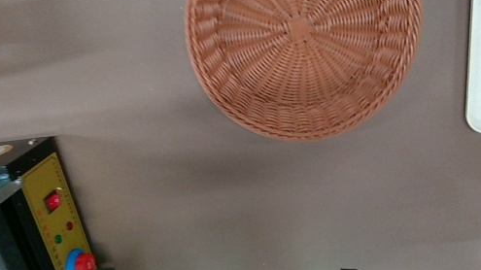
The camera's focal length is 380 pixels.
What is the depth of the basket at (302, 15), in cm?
47.3
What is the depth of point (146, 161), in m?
0.606
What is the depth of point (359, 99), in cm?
52.5
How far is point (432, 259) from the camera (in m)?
0.666
